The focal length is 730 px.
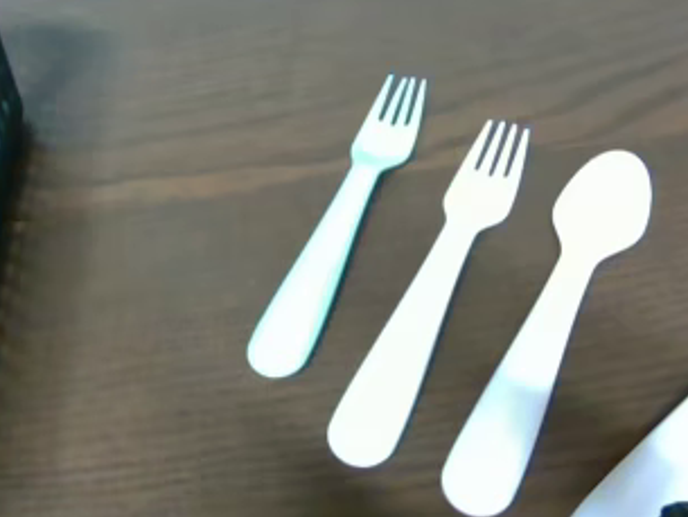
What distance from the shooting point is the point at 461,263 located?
281 millimetres

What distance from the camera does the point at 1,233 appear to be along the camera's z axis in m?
0.314

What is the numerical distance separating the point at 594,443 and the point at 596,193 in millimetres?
109

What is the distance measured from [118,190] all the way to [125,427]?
123 millimetres

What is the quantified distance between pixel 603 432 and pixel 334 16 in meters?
0.269

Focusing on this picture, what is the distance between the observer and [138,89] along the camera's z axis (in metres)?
0.378

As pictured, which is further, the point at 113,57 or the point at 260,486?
the point at 113,57

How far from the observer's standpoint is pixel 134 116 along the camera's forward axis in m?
0.362

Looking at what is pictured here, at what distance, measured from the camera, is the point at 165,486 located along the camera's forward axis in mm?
230

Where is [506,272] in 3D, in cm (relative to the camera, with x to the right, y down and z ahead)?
(6.0, 0.5, 27.8)

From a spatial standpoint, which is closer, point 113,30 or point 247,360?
point 247,360

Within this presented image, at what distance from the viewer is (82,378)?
0.855 feet

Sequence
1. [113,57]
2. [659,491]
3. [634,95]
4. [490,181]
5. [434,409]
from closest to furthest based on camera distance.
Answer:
[659,491]
[434,409]
[490,181]
[634,95]
[113,57]

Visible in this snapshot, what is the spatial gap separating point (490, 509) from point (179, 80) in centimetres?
26.7

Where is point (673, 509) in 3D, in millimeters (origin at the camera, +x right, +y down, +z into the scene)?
(41, 32, 93)

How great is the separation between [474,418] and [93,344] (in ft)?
0.465

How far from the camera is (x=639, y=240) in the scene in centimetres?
28.3

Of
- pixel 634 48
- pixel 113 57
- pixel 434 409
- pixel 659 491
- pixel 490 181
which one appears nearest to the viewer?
pixel 659 491

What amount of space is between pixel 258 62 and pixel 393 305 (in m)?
0.176

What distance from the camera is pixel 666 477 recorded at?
0.220 m

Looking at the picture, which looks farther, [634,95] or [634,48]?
[634,48]

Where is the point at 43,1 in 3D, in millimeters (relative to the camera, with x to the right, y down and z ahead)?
(-187, -160, 450)

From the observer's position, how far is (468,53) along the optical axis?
374 mm
